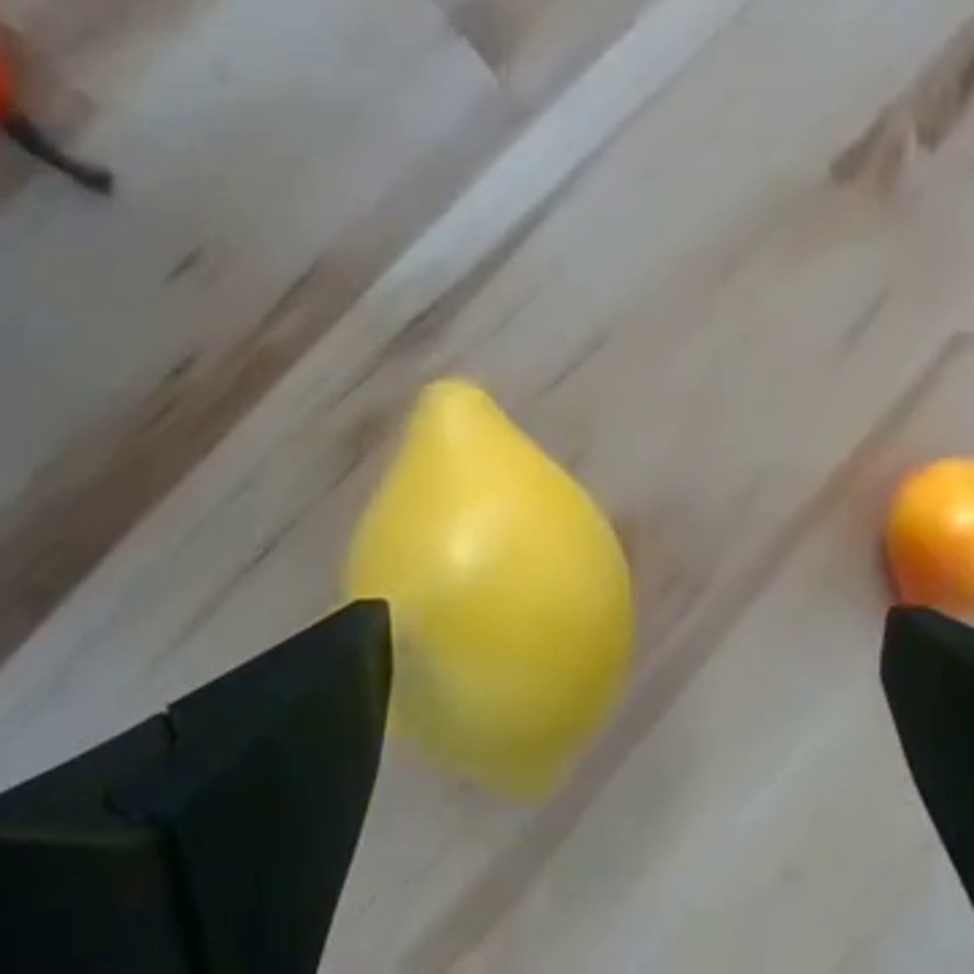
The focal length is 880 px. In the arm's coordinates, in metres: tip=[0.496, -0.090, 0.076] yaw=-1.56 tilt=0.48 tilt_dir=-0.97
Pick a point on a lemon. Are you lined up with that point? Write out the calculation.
Lemon: at (488, 620)
Where the gripper would land: (579, 620)
Error right in the picture ≈ -0.013 m
Error up in the picture ≈ 0.001 m
Picture right, in the arm's axes = (cos(yaw), sin(yaw)) = (cos(-1.56), sin(-1.56)) = (0.011, -1.000)
Picture up, in the arm's axes = (-sin(yaw), cos(yaw)) = (1.000, 0.011)
Move = error right × picture right + error up × picture up = -0.013 × (0.011, -1.000) + 0.001 × (1.000, 0.011) = (0.001, 0.013) m
New position = tip + move = (0.496, -0.090) + (0.001, 0.013) = (0.497, -0.077) m
Distance to move = √(0.001² + 0.013²) = 0.013 m
Lined up (within 0.02 m)? 0.013 < 0.02, so yes
